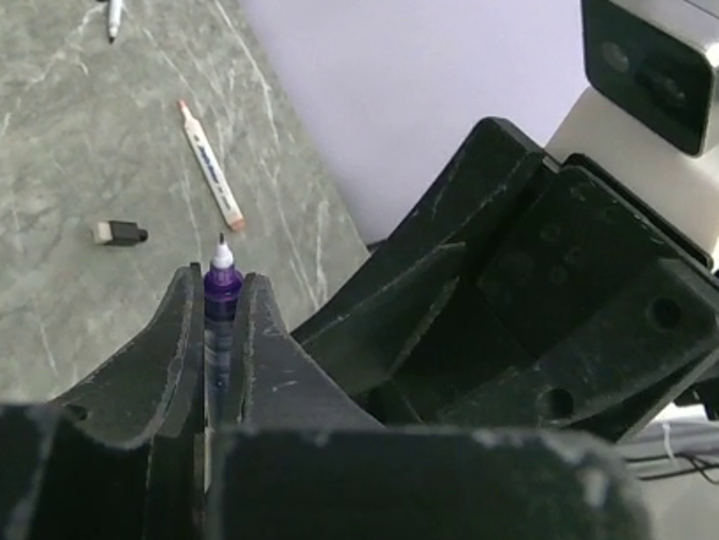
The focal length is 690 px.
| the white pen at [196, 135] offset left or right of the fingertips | left 4.8 cm |
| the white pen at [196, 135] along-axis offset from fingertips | 31.2 cm |
